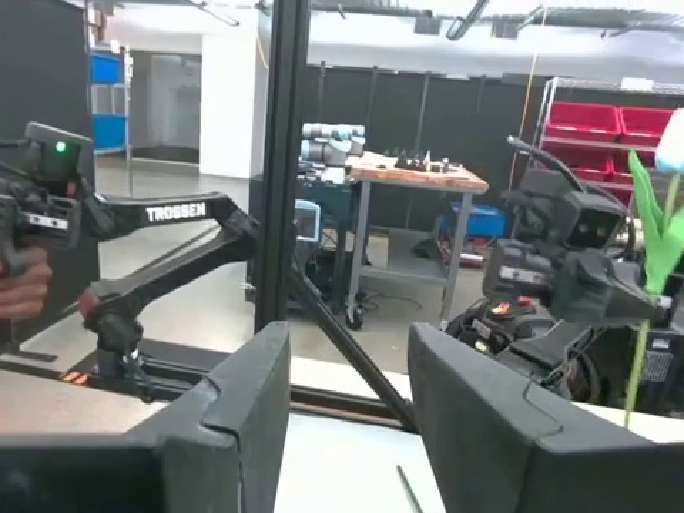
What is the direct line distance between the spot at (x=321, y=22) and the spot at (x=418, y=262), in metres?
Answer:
My estimate is 2.689 metres.
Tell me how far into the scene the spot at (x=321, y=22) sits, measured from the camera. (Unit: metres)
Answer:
About 4.303 metres.
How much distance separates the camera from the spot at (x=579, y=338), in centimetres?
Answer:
The camera is 64.6 centimetres from the spot at (x=579, y=338).
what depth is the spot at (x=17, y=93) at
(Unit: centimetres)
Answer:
Somewhere near 203.8 centimetres.
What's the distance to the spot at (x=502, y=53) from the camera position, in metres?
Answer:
It's roughly 4.257 metres from the lens.
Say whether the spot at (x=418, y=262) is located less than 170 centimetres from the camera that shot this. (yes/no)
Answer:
No
